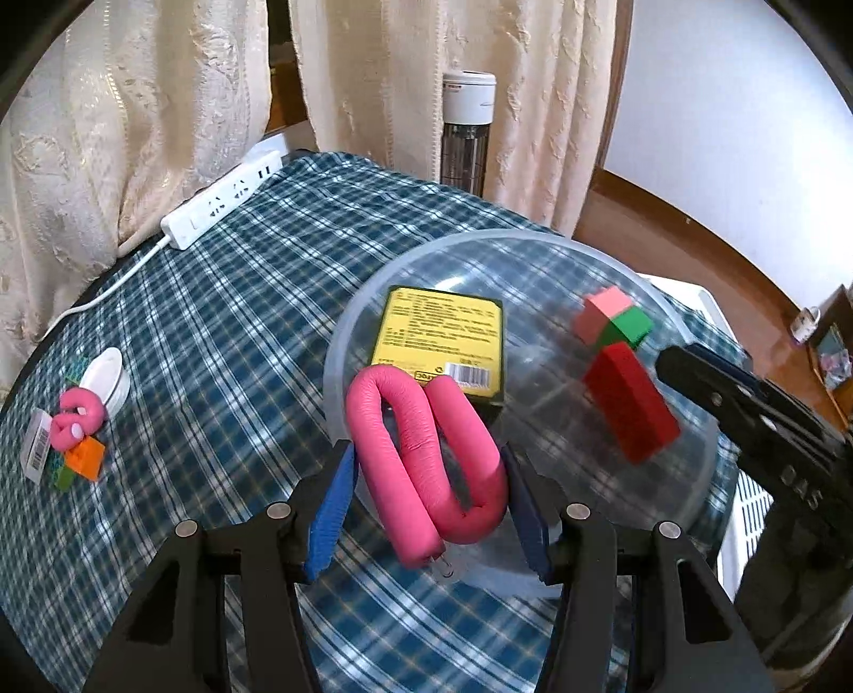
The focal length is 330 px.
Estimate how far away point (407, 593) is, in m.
0.123
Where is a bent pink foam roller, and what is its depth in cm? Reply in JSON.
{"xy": [419, 508], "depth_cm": 9.6}
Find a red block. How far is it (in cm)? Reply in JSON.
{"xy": [641, 419], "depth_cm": 14.2}
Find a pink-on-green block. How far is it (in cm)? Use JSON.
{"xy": [602, 306], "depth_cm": 18.1}
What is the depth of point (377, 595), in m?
0.122
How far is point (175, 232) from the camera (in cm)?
26.5
